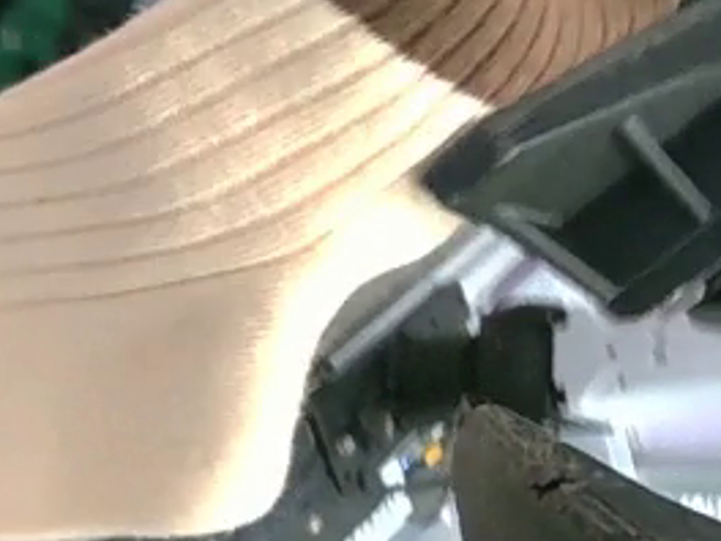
Between the spot at column 148, row 105 and the spot at column 588, row 168, the object deeper in the scene is the spot at column 588, row 168.
The photo places the spot at column 96, row 285 at a depth of 6.5 inches.
The distance from the camera to the spot at column 375, row 424 is 31.0 inches.
Taking depth into account, the spot at column 356, row 77 and the spot at column 375, row 424 are 25.3 inches apart.
Between the spot at column 356, row 77 and the spot at column 588, row 381, the greater distance from the camera belongs to the spot at column 588, row 381.
The estimated distance from the spot at column 96, row 285 to the spot at column 588, row 168 is 3.3 inches.
Straight-line distance, the spot at column 91, row 211 to the spot at column 588, row 381: 22.4 inches.
